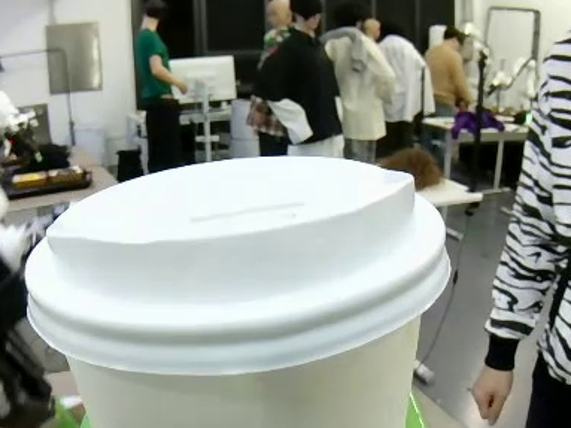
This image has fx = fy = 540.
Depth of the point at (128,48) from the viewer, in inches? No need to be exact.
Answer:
241 in
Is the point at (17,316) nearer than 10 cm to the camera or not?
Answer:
no
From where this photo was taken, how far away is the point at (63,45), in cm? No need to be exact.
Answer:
570 cm
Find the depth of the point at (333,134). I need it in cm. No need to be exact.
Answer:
314 cm
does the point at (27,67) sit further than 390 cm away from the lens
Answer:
yes
